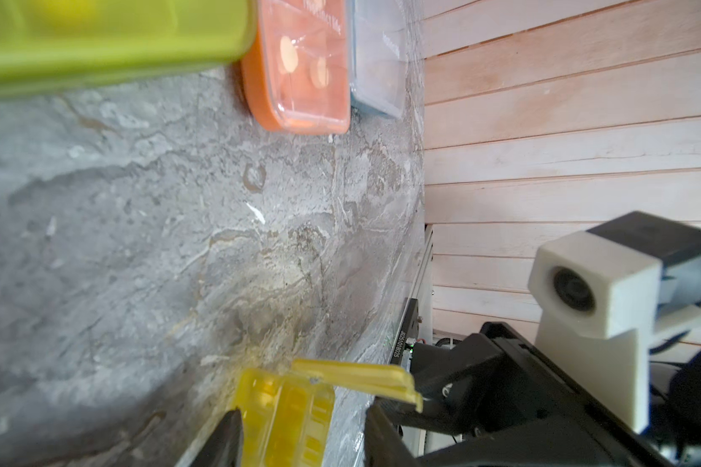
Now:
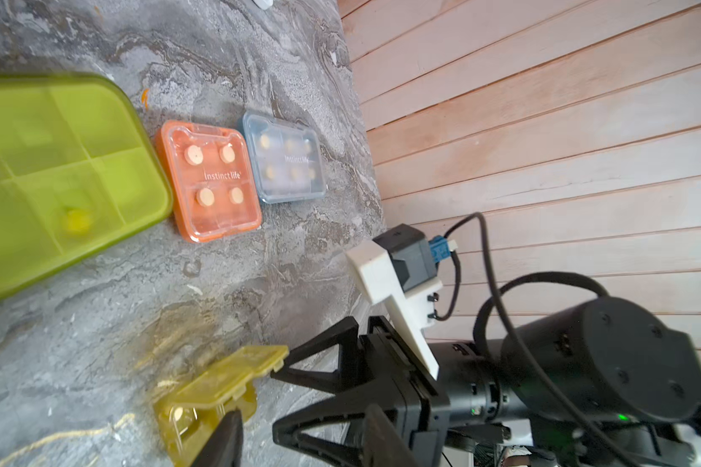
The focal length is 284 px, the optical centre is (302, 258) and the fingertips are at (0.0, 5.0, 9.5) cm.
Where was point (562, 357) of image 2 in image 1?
out of view
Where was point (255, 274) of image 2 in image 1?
[322, 207]
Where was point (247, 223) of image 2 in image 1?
[337, 120]
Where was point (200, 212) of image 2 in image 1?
[278, 79]
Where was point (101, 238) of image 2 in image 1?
[124, 40]
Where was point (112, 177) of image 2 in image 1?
out of view
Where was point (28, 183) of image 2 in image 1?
out of view
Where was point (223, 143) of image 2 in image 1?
out of view
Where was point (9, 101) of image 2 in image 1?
out of view
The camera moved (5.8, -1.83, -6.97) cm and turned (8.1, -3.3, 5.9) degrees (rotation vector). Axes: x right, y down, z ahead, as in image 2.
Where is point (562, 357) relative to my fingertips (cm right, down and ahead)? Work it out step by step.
Same point in image 1: out of view, so can't triangulate
Depth by eye: about 15.8 cm
Right of the camera: about 14.5 cm
Down from the camera: about 5.2 cm
Offset = (right, down, depth) - fingertips = (14.5, 5.2, 15.8) - (0.0, 5.0, 9.5) = (14.5, 0.2, 6.3) cm
Between the fingers? no
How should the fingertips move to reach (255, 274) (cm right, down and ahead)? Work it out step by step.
Same point in image 1: (322, 207)
Lens distortion: small
Corrected for the turn = (322, 207) rotated by (-8.1, 3.3, -5.9) degrees = (335, 245)
Parallax in x = 335 - 255 = 80 px
Pixels from centre = 335 - 302 = 33 px
Depth = (focal length * move right - pixels from centre * move ahead) / parallax = (284 * 5.8 - 33 * (-6.97)) / 80 = (1647.2 - (-230.01)) / 80 = 1877.21 / 80 = 23.5 cm
Right of the camera = (x - centre x) * depth / focal length = (255 - 302) * 23.5 / 284 = -3.9 cm
Down from the camera = (y - centre y) * depth / focal length = (274 - 258) * 23.5 / 284 = 1.3 cm
Offset = (right, down, depth) - fingertips = (-3.9, 1.3, 23.5) - (0.0, 5.0, 9.5) = (-3.9, -3.7, 14.0) cm
Between the fingers? no
